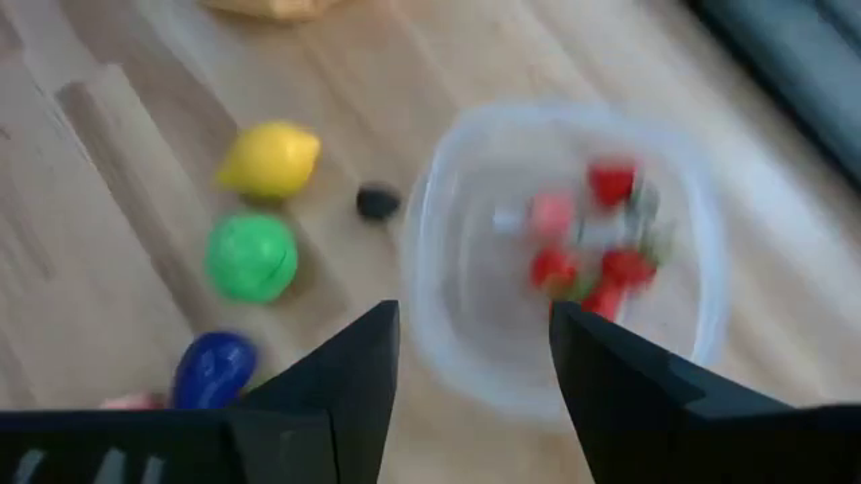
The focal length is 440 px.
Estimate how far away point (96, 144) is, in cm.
28.0
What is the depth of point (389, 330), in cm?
8.9
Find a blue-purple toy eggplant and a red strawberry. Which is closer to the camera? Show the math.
Blue-purple toy eggplant: pixel (219, 358), depth ≈ 23.1 cm
Red strawberry: pixel (611, 175), depth ≈ 27.6 cm
Depths: 23.1 < 27.6
Closer: blue-purple toy eggplant
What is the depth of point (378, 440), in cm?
8.4
